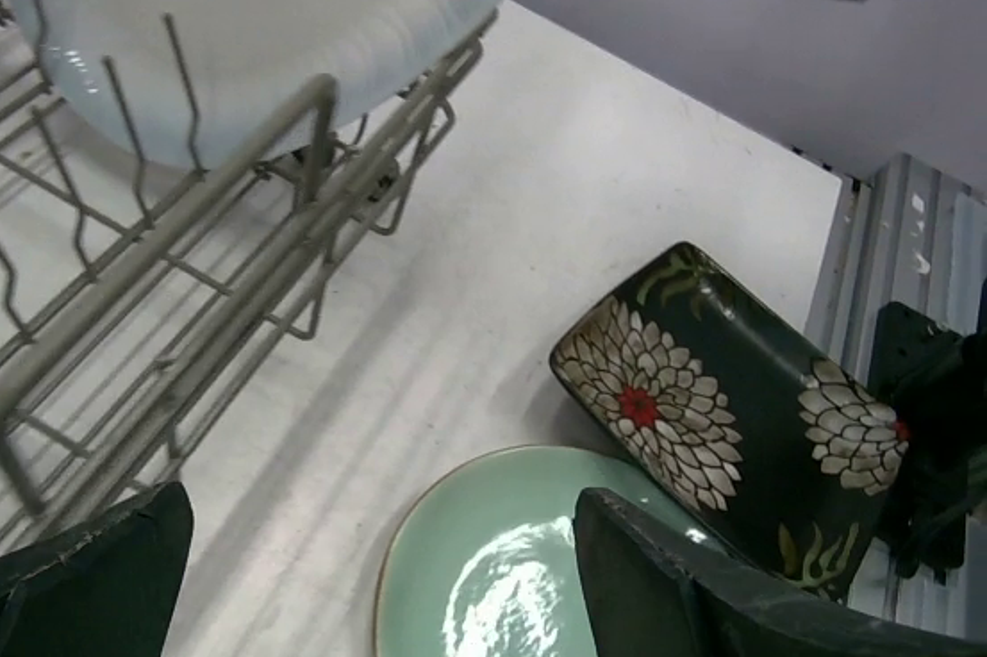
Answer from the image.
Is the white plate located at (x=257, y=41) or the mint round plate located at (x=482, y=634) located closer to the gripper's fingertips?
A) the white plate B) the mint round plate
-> B
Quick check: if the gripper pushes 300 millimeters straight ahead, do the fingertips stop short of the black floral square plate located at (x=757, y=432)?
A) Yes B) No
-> B
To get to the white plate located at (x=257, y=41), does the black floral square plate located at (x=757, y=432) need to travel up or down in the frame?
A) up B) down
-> A
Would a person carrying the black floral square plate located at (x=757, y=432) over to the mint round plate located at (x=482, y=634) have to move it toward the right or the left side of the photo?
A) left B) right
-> A
